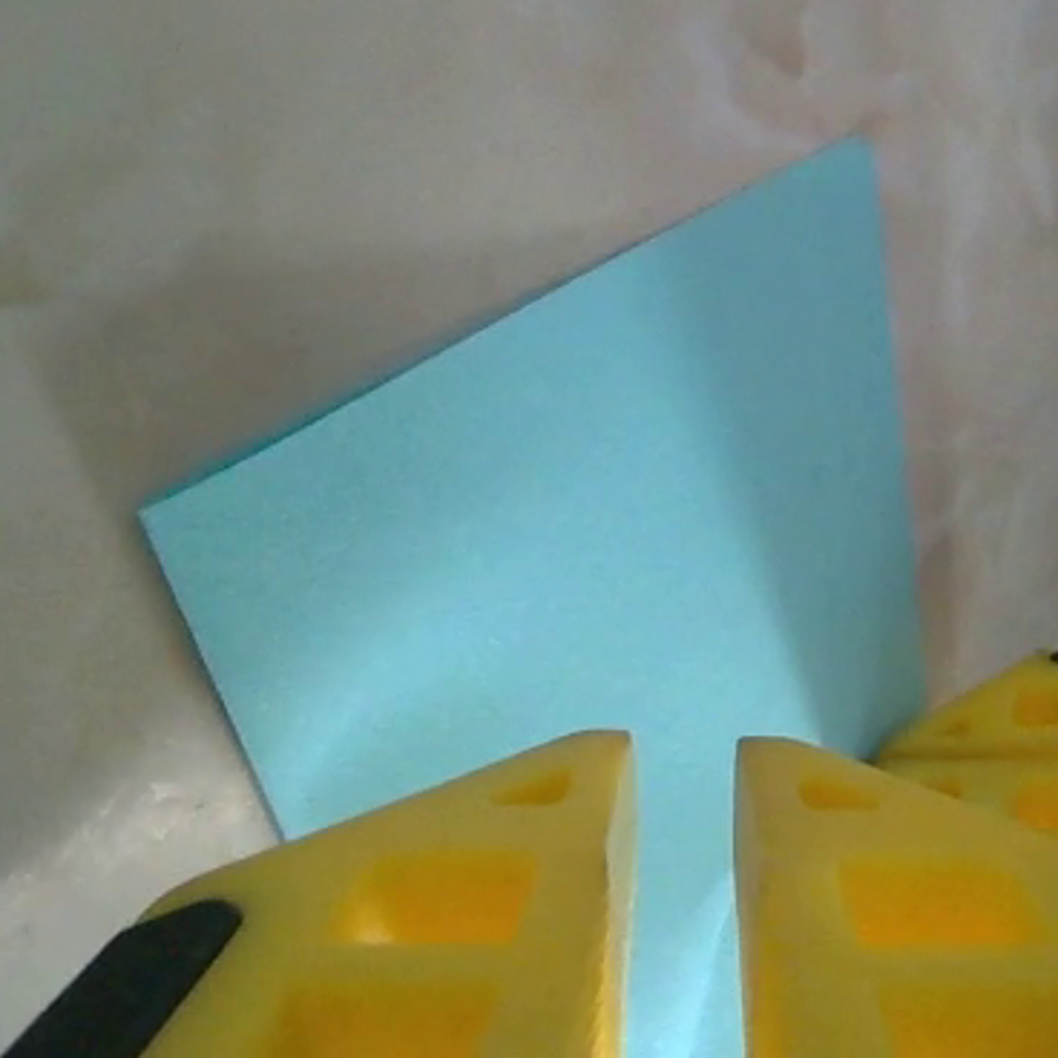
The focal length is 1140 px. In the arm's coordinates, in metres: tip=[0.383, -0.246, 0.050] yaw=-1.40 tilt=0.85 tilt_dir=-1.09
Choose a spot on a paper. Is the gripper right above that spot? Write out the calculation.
Paper: pixel (582, 513)
Spot straight below the gripper: (453, 664)
Offset right in the picture ≈ 0.017 m
Offset up in the picture ≈ 0.012 m
Picture right, in the arm's axes = (cos(yaw), sin(yaw)) = (cos(-1.40), sin(-1.40)) = (0.170, -0.985)
Picture up, in the arm's axes = (-sin(yaw), cos(yaw)) = (0.985, 0.170)
Move = offset right · picture right + offset up · picture up = 0.017 · (0.170, -0.985) + 0.012 · (0.985, 0.170) = (0.015, -0.015) m
Goal = tip + move = (0.383, -0.246) + (0.015, -0.015) = (0.398, -0.261) m
Length of the move = √(0.015² + (-0.015)²) = 0.021 m
Lined up (within 0.02 m)? 0.021 ≥ 0.02, so no
